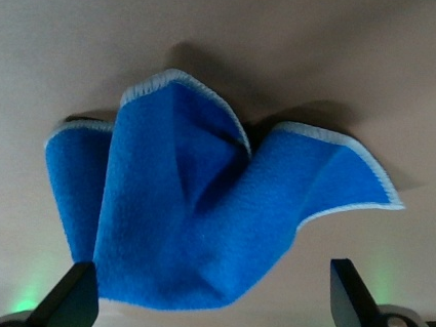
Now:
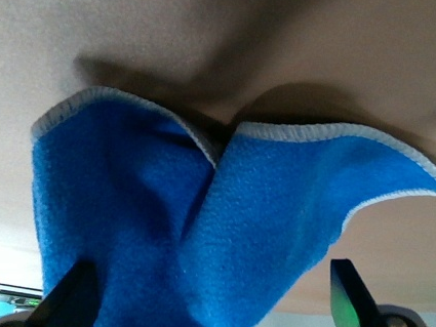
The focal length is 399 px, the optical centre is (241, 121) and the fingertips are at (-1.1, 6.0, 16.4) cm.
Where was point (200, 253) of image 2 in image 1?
[232, 216]
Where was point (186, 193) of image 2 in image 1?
[209, 173]
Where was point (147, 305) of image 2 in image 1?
[169, 260]
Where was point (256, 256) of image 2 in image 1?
[275, 224]
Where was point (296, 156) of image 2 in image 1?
[322, 151]
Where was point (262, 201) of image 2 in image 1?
[292, 180]
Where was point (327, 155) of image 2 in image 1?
[332, 158]
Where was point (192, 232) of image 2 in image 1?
[225, 200]
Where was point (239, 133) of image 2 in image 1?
[281, 129]
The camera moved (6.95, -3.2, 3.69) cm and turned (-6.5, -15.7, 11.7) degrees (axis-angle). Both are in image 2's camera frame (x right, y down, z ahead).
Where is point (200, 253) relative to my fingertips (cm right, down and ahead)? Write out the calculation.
In image 1: (232, 216)
Lens distortion: small
Without the rotation = (232, 216) rotated by (6.5, 15.7, -11.7) degrees = (357, 160)
Shift in x = 357 − 200 = 157 px
Pixels from centre = 357 − 241 = 116 px
Depth = (focal length × move right − pixels from centre × move ahead) / shift = (399 × 6.95 − 116 × 3.69) / 157 = (2773.05 − 428.04) / 157 = 2345.01 / 157 = 14.9 cm
Right of the camera = (x − centre x) × depth / focal length = (200 − 241) × 14.9 / 399 = -1.5 cm
Down from the camera = (y − centre y) × depth / focal length = (253 − 121) × 14.9 / 399 = 4.9 cm
From the fingertips = (right, down, depth) − fingertips = (-1.5, 4.9, 14.9) − (-1.1, 6.0, 16.4) = (-0.4, -1.1, -1.5) cm
Between the fingers? maybe
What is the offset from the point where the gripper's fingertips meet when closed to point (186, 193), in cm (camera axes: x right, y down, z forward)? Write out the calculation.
In image 1: (209, 173)
Lens distortion: small
Without the rotation = (209, 173) rotated by (6.5, 15.7, -11.7) degrees = (325, 122)
Shift in x = 325 − 186 = 139 px
Pixels from centre = 325 − 241 = 84 px
Depth = (focal length × move right − pixels from centre × move ahead) / shift = (399 × 6.95 − 84 × 3.69) / 139 = (2773.05 − 309.96) / 139 = 2463.09 / 139 = 17.7 cm
Right of the camera = (x − centre x) × depth / focal length = (186 − 241) × 17.7 / 399 = -2.4 cm
Down from the camera = (y − centre y) × depth / focal length = (193 − 121) × 17.7 / 399 = 3.2 cm
From the fingertips = (right, down, depth) − fingertips = (-2.4, 3.2, 17.7) − (-1.1, 6.0, 16.4) = (-1.3, -2.8, 1.3) cm
Between the fingers? no
